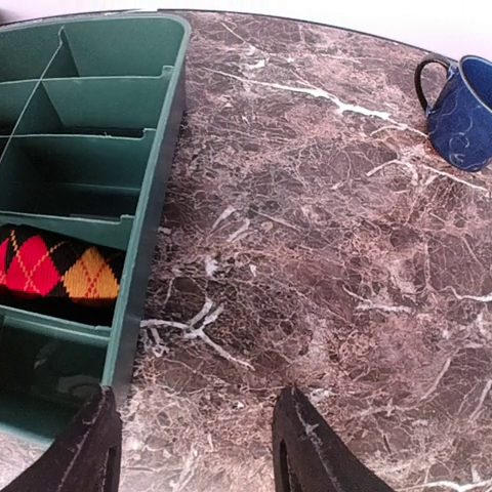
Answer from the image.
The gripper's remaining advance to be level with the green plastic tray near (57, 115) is 22.8 centimetres.
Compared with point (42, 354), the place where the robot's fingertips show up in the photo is lower.
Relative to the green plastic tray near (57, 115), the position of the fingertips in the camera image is lower.
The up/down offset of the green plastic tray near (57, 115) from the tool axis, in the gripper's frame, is 7.2 centimetres up.
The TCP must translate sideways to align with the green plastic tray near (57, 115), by 11.8 centimetres left.
